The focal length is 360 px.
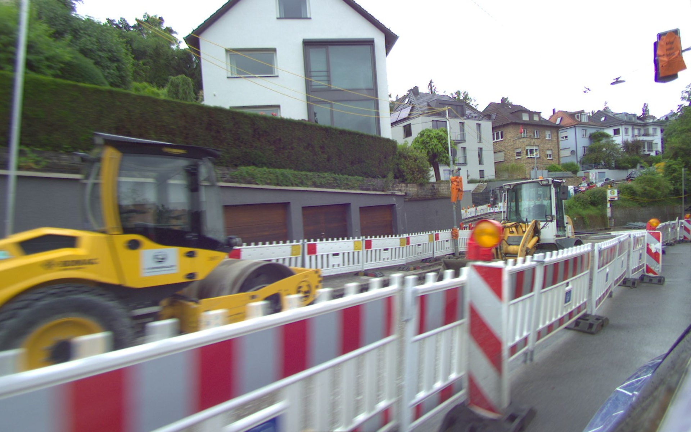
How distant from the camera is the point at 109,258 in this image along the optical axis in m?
3.91

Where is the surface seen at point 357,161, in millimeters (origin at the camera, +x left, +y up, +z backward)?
(-637, 1825, -13577)

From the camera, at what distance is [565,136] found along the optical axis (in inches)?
2477

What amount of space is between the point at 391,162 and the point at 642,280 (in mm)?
9049

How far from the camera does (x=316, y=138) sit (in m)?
12.0

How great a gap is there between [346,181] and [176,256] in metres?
8.84

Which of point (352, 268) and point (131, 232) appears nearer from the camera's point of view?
point (131, 232)

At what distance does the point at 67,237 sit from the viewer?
12.6 feet

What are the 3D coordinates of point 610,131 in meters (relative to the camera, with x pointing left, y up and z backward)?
(-46.73, 13.46, -61.92)

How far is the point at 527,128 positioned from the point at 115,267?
59713mm

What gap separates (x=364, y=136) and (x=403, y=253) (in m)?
4.57

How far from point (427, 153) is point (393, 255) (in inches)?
305

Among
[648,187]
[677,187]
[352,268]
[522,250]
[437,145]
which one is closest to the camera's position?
[522,250]

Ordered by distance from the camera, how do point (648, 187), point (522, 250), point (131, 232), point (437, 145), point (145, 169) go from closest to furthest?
point (131, 232) < point (145, 169) < point (522, 250) < point (437, 145) < point (648, 187)

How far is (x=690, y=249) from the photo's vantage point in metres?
14.4

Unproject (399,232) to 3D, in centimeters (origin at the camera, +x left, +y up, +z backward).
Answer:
(-239, -78, -1450)

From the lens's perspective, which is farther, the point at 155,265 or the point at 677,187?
the point at 677,187

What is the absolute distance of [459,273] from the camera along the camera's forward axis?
28.9ft

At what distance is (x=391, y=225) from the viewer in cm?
1453

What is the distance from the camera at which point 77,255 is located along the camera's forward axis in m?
3.70

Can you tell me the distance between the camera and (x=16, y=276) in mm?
3371

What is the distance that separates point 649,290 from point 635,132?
268ft

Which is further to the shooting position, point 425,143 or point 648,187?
point 648,187
